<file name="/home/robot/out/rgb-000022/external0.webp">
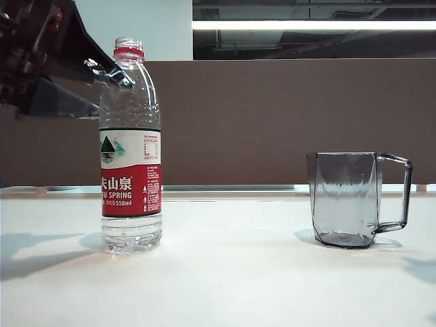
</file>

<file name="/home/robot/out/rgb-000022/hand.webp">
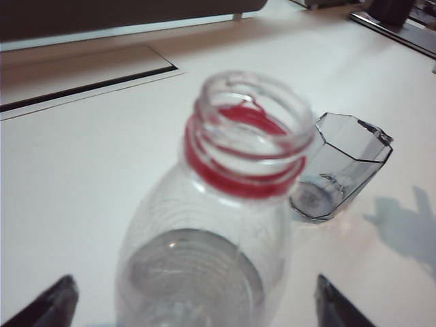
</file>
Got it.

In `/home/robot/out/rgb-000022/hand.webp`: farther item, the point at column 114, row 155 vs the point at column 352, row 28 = The point at column 352, row 28
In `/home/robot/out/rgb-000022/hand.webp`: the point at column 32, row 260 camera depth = 254 millimeters
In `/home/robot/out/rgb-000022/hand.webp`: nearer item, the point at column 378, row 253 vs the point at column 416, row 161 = The point at column 378, row 253
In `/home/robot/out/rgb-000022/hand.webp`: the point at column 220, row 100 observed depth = 503 millimeters
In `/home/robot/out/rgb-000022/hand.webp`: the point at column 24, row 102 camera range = 392 millimeters
